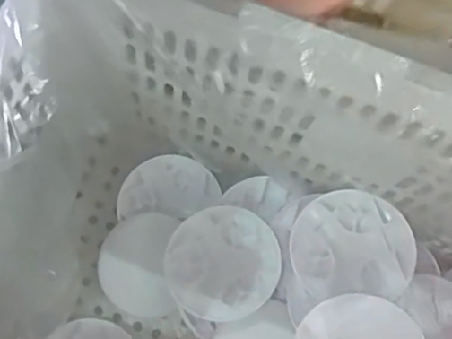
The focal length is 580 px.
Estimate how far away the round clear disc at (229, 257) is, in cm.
54.6
